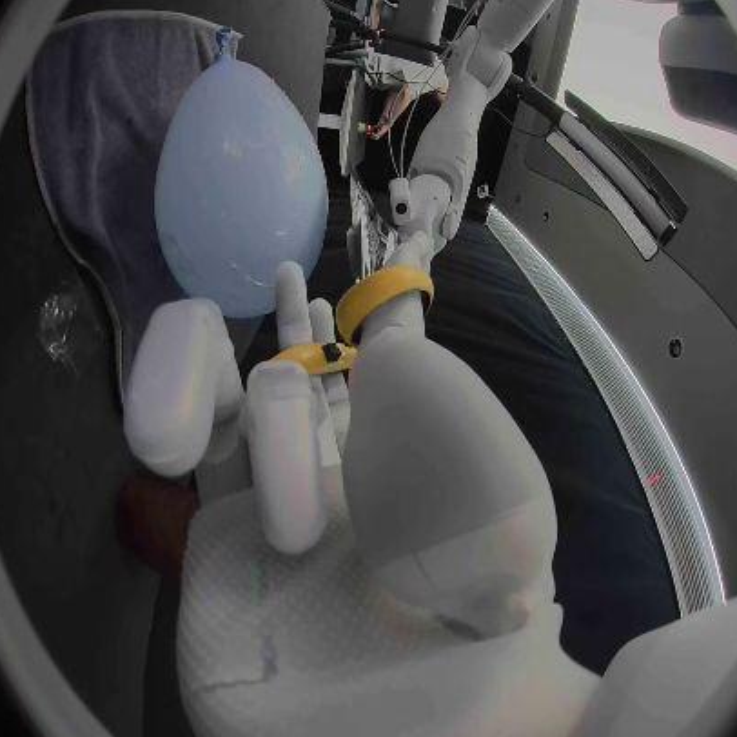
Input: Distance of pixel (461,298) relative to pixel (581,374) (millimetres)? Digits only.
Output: 876
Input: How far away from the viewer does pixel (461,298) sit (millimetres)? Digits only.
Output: 1356
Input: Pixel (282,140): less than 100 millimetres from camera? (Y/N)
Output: N
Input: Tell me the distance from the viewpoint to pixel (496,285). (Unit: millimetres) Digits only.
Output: 1551
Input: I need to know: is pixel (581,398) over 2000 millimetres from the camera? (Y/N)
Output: N
